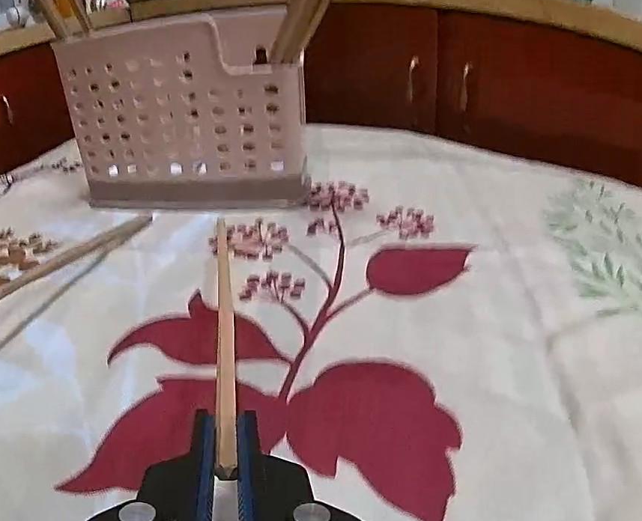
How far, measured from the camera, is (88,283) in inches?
10.25

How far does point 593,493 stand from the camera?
0.475 feet

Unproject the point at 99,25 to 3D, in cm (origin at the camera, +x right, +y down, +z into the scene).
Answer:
(-45.3, -53.8, 83.9)

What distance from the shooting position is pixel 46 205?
36.8cm

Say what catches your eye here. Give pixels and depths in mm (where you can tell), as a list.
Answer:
- holder (189, 128): 311 mm
- thin wooden chopstick (224, 323)

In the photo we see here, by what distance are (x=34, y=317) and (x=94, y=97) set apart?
0.175 meters

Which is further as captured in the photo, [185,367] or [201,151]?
[201,151]

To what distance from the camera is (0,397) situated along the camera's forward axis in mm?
176

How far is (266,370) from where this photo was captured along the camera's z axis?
0.664ft

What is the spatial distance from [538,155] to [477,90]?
0.406 feet

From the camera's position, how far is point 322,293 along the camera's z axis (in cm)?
25.4

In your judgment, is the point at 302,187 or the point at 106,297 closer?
the point at 106,297

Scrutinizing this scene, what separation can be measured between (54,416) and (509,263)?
274mm

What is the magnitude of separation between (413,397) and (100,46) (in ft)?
0.979

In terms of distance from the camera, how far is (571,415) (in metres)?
0.180

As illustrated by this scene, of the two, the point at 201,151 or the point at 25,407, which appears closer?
the point at 25,407

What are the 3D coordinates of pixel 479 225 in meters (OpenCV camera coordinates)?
(0.117, -0.027, 0.328)

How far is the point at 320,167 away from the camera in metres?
0.418
